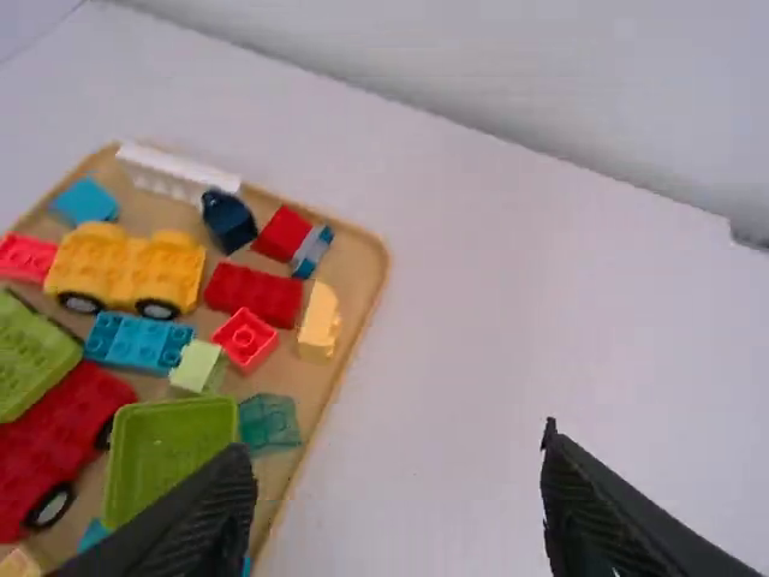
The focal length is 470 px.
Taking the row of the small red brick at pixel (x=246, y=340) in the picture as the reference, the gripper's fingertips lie below it.
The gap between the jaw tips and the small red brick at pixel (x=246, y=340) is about 246 millimetres.
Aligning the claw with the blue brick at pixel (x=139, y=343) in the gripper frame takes 165 millimetres to the left and 89 millimetres down.
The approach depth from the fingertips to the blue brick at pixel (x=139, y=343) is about 186 millimetres.
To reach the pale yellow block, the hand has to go left.
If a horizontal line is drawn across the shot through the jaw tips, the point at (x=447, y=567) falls below it.
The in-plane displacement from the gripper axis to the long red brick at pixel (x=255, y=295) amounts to 98 millimetres to the left and 73 millimetres down.
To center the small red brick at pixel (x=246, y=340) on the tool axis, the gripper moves 101 millimetres to the left and 97 millimetres down.
